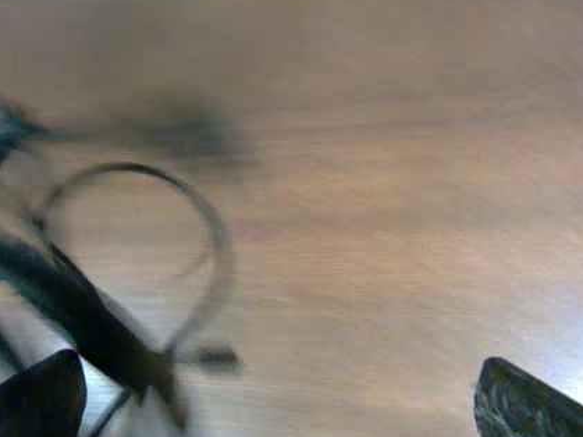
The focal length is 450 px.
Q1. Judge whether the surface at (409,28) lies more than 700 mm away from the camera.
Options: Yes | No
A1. No

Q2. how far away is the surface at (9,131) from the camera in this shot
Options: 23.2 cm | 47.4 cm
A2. 47.4 cm

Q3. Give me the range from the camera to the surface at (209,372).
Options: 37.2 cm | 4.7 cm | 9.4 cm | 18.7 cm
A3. 37.2 cm

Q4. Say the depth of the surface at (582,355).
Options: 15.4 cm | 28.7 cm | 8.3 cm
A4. 28.7 cm

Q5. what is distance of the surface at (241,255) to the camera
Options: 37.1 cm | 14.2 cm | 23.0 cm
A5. 37.1 cm

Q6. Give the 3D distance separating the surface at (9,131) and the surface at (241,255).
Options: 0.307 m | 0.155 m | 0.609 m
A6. 0.307 m

